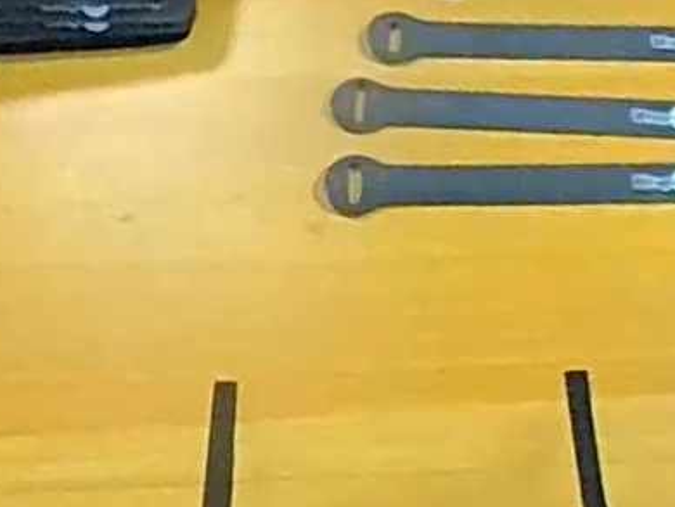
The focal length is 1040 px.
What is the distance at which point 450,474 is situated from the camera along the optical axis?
1.328 ft

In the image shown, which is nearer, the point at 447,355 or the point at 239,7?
the point at 447,355

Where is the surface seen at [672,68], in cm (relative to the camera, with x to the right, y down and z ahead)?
(15.6, -8.6, 46.8)

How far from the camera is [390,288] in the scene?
43.7 centimetres

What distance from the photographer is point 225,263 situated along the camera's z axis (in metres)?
0.44

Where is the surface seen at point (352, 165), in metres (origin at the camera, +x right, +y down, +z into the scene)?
(0.006, -0.039, 0.456)

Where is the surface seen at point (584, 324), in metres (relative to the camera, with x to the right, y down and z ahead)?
(0.101, 0.029, 0.420)

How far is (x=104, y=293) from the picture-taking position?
0.44m

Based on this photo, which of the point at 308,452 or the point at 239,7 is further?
the point at 239,7

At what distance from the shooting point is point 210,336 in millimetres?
428

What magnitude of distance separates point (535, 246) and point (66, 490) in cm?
20.7

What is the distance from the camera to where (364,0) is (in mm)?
491

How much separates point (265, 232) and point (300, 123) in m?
0.05

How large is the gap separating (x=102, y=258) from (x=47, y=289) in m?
0.02

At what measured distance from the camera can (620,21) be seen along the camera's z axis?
48.0 cm

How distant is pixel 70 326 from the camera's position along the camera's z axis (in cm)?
43.5

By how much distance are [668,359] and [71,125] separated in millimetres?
274

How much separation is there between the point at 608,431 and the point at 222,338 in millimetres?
157

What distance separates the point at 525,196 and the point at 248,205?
0.12 meters

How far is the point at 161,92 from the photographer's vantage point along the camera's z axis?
1.562 feet

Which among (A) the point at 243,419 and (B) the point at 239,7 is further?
(B) the point at 239,7
